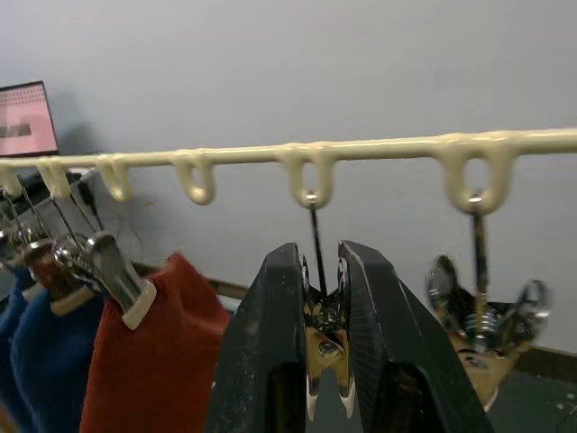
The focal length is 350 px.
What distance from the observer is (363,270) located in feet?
0.264

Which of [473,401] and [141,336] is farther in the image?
[141,336]

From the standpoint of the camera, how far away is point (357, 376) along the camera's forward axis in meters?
0.071

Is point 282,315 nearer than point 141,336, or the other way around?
point 282,315

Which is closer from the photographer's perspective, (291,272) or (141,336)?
(291,272)

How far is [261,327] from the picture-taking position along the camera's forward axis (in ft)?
0.215

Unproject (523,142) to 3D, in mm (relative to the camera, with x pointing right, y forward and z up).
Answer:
(69, 103, 21)

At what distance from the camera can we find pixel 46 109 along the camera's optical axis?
967 mm

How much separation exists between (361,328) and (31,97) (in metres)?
1.206

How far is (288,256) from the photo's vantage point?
0.274 ft

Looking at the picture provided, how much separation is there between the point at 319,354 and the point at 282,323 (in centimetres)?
4.8

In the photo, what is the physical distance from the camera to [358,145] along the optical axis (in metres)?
0.119

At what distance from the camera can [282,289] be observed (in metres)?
0.073

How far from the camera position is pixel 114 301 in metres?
0.141

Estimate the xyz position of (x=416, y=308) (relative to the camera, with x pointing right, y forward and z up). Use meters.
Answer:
(0.026, 0.071, -0.019)

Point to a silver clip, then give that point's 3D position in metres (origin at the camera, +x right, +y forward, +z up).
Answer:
(324, 347), at (0.010, 0.105, -0.040)

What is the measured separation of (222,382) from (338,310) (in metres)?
0.041
